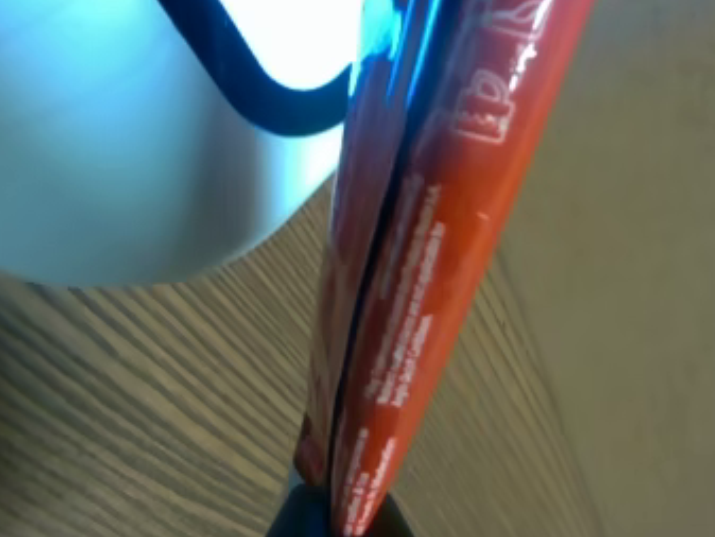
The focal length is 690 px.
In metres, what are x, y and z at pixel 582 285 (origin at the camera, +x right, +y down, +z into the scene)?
(0.109, 0.008, 0.333)

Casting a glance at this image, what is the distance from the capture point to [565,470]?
440mm

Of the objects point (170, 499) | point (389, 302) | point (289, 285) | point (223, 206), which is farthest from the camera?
point (289, 285)

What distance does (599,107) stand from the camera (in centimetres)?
24.8

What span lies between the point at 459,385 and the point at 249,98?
22.9 cm

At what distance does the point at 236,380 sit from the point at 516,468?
22.9cm

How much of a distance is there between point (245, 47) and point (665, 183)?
0.729ft

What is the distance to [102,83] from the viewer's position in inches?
3.01

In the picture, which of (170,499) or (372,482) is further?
(170,499)

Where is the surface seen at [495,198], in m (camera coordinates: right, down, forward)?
(0.012, -0.006, 0.062)

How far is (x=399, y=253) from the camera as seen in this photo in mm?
65

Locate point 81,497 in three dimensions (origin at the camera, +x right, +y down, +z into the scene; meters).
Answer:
(-0.059, 0.049, 0.146)

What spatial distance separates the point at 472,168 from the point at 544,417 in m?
0.357

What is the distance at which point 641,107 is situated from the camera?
240 millimetres

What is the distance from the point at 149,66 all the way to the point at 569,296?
298mm

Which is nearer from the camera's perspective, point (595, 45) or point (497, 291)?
point (595, 45)

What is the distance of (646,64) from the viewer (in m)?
0.226

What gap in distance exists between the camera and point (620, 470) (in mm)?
466

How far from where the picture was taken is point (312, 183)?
10.0 centimetres

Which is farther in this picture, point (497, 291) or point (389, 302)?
point (497, 291)

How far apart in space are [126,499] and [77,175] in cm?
9.8

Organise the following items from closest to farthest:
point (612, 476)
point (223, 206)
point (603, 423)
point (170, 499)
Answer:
point (223, 206) < point (170, 499) < point (603, 423) < point (612, 476)

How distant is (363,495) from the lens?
75 millimetres
